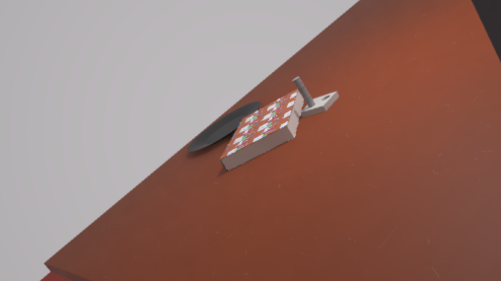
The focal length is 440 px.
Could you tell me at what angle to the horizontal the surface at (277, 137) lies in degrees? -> 89
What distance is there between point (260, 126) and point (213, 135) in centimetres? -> 34.2
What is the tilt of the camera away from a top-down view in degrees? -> 75
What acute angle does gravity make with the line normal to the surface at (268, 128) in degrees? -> 1
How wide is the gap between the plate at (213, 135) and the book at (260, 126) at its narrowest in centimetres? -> 1.5
